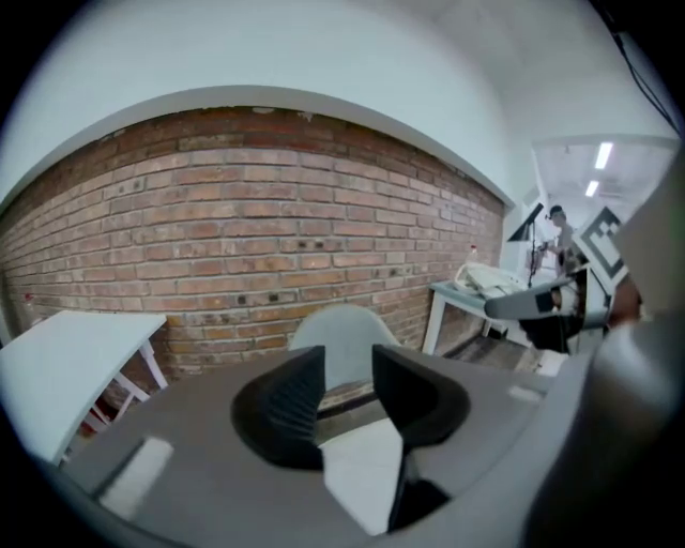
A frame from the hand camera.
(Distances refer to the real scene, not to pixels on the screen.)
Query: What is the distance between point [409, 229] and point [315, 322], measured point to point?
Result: 58.3 cm
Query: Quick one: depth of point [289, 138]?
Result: 44.6 cm
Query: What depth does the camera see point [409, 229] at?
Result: 71.3 cm
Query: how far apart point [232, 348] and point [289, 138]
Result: 78.3 cm
